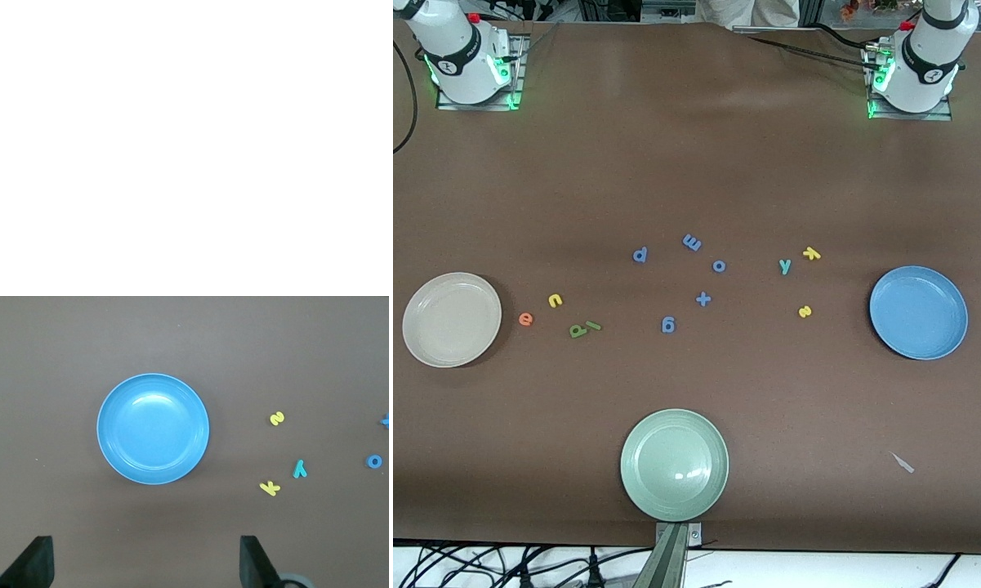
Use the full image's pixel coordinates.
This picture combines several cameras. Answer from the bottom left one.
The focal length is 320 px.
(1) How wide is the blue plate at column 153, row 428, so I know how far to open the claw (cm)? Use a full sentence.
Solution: For the blue plate at column 153, row 428, the width is 19.9 cm.
